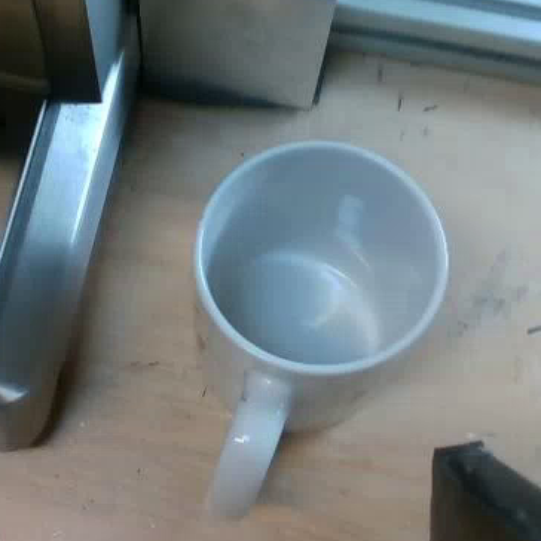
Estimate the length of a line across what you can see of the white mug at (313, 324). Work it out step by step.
Physical size: about 7.6 cm
Endpoints: (200, 334), (435, 314)
Apparent size = sqrt((435 - 200)^2 + (334 - 314)^2) = 236 px
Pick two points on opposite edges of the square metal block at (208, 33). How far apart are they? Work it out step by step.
Physical size: about 7.7 cm
Endpoints: (141, 33), (329, 33)
Apparent size = 329 - 141 = 188 px
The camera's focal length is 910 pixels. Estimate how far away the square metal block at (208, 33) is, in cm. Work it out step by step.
Depth = focal length * physical size / apparent size = 910 * 7.7 / 188 = 37.3 cm
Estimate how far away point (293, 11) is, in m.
0.349
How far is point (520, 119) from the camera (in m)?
0.410
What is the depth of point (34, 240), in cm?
33.2
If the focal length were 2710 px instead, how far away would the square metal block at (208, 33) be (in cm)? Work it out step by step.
Depth = focal length * physical size / apparent size = 2710 * 7.7 / 188 = 111.0 cm
